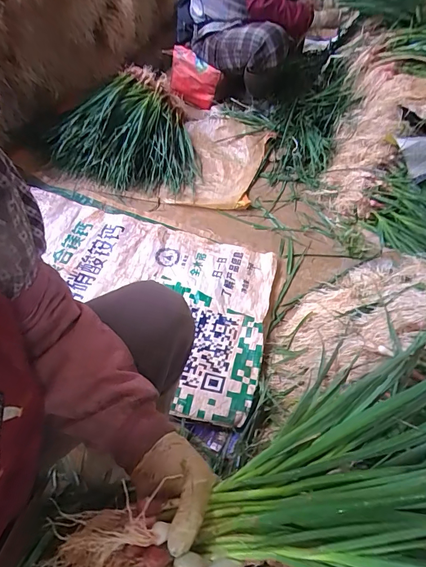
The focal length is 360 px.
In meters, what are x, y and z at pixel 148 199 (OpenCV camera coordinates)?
(-0.217, -0.281, 1.220)

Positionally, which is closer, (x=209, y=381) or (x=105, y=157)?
(x=209, y=381)

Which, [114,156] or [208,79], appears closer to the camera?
[114,156]

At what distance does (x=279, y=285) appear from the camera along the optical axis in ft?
3.444

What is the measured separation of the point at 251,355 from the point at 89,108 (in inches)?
41.44

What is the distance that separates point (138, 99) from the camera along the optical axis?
134.3cm

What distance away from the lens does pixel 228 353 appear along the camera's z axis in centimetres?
87.5

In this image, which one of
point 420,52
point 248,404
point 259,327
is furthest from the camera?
point 420,52

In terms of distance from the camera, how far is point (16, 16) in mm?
1144

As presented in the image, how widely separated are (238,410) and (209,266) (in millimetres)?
426

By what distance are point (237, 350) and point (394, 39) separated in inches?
40.63

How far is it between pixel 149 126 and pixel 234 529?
4.337 feet

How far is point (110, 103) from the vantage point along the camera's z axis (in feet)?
4.263

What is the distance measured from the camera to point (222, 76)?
4.877ft

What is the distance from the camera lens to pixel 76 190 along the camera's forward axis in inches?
47.99

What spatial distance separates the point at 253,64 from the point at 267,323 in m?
1.001

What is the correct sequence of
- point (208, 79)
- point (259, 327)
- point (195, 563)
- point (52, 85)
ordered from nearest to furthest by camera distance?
point (195, 563)
point (259, 327)
point (52, 85)
point (208, 79)

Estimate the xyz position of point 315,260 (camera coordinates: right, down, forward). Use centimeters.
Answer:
(32.7, -7.3, 115.6)

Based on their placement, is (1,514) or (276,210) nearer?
(1,514)

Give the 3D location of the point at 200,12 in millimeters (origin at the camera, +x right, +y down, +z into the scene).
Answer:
(-50, -1065, 1423)

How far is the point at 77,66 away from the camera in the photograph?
55.35 inches

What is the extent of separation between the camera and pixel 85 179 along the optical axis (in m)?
1.244

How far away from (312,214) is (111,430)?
1.099 m
